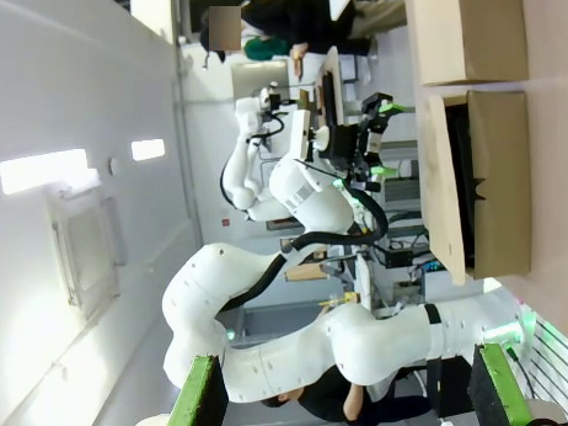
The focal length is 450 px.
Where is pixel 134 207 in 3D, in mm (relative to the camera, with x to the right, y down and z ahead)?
(-1382, -64, 4006)

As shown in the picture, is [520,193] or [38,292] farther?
[38,292]

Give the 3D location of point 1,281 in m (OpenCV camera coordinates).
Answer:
(-1.406, 0.308, 1.907)

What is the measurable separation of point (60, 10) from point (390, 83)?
10.057ft

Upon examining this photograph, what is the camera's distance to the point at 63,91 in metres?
2.77

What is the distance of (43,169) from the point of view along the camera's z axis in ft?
8.09

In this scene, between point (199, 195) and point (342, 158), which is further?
point (199, 195)

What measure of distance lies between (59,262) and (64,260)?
0.04 metres

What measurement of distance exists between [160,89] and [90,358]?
140.50 inches

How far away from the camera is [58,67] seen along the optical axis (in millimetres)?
2691

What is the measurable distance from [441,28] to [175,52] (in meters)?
6.08

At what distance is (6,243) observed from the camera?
200.1 centimetres

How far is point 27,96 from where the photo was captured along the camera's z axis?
230.8 centimetres

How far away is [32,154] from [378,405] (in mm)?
2688

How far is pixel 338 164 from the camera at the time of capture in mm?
704

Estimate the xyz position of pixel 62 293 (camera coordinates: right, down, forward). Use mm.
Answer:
(-1357, 464, 2478)

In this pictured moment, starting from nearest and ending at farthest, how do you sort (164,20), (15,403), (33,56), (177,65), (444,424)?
(444,424) → (15,403) → (33,56) → (164,20) → (177,65)

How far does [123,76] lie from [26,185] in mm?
2071

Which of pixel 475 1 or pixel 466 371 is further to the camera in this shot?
pixel 466 371

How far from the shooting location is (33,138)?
236.0 centimetres

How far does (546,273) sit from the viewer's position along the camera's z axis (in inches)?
19.39

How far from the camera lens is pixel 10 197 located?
2.08m

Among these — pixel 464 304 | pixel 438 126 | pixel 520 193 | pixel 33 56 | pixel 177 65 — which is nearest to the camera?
pixel 520 193
